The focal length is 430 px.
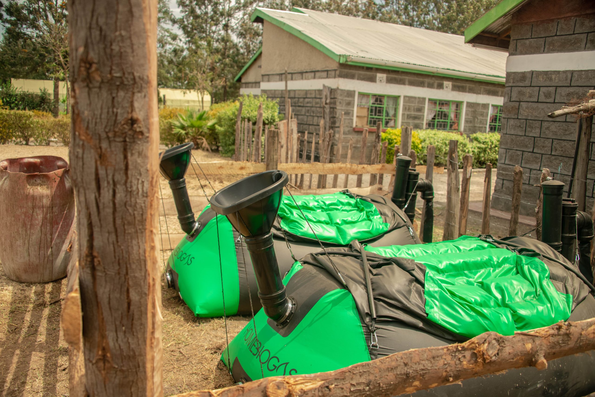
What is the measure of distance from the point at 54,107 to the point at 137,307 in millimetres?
24067

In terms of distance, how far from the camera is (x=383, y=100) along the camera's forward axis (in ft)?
43.6

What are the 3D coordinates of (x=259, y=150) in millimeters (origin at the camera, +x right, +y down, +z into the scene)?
(-879, -1112, 9977)

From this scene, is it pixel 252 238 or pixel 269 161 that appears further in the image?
pixel 269 161

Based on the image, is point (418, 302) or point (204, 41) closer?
point (418, 302)

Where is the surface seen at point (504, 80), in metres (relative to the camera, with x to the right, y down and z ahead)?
(7.35, -4.18, 15.32)

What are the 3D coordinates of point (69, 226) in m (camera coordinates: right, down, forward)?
(-2.47, 0.30, 4.66)

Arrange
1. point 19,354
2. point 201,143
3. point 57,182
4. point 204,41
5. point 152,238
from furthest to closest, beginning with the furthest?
point 204,41
point 201,143
point 57,182
point 19,354
point 152,238

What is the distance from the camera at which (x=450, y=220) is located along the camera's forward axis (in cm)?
601

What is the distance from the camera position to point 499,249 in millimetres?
3361

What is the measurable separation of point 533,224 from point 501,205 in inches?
44.5

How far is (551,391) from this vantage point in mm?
2611

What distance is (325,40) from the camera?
12844 mm

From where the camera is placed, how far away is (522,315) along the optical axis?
2.63m

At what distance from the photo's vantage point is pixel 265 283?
2562mm

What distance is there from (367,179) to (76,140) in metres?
10.5

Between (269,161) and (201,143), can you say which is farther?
(201,143)

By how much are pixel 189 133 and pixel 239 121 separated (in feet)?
12.0

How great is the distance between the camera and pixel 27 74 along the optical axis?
960 inches

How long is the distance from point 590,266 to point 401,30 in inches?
665

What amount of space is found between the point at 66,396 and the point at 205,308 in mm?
1340

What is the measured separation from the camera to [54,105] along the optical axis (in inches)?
862

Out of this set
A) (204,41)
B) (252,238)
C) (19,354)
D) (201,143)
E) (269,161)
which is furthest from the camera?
(204,41)
